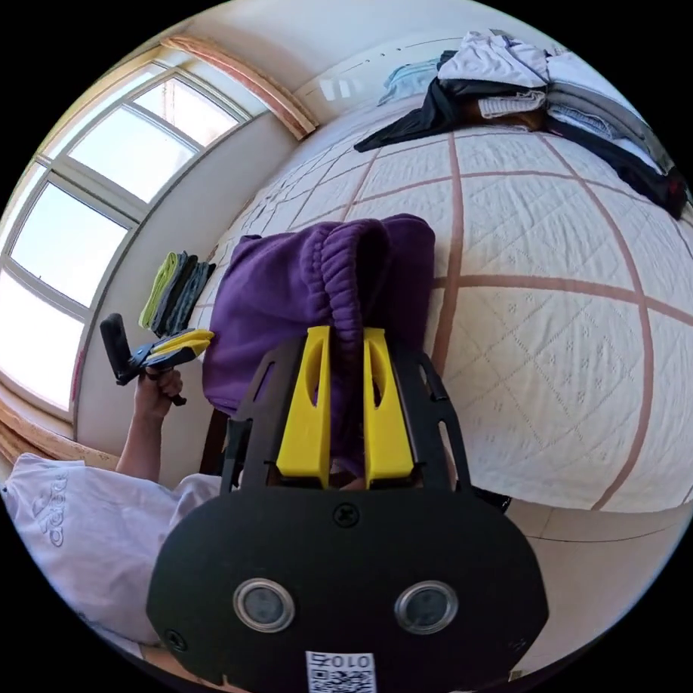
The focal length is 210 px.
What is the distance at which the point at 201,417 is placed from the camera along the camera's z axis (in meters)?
1.114

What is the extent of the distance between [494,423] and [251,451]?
0.140 metres

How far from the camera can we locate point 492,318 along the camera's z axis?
0.128 meters

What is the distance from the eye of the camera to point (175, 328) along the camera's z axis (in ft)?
2.132

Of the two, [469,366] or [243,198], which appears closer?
[469,366]

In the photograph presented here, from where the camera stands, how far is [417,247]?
0.500 ft

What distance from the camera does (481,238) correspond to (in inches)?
5.90

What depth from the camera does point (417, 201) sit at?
214mm

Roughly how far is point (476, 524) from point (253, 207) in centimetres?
115.8

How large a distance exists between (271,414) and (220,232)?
1.378 m

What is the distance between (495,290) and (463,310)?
0.030 meters

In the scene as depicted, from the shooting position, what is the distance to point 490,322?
0.422 ft

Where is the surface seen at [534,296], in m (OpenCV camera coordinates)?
(0.133, -0.038, 0.112)

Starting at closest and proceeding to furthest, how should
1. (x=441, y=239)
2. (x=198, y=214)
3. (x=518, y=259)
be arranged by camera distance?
(x=518, y=259), (x=441, y=239), (x=198, y=214)

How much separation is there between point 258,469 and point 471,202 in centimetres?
27.2

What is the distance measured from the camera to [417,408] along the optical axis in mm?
73

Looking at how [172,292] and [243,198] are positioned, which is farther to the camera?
[243,198]

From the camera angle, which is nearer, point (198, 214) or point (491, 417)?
point (491, 417)

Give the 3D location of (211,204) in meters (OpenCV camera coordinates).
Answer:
(-0.797, -0.842, 0.944)

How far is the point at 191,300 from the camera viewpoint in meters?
0.681

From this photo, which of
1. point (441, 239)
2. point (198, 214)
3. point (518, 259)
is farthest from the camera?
point (198, 214)

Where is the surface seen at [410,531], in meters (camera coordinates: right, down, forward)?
(0.016, 0.045, 0.038)
